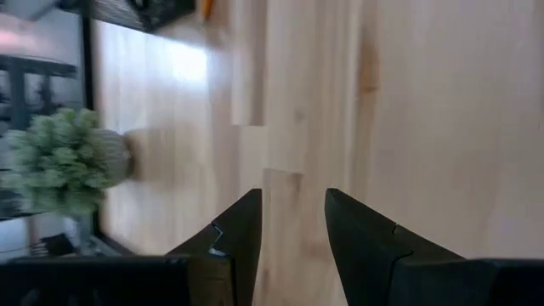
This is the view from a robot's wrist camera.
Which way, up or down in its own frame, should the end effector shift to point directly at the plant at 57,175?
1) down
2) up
1
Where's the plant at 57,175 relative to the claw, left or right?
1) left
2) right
1
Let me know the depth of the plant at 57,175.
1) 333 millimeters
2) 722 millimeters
1
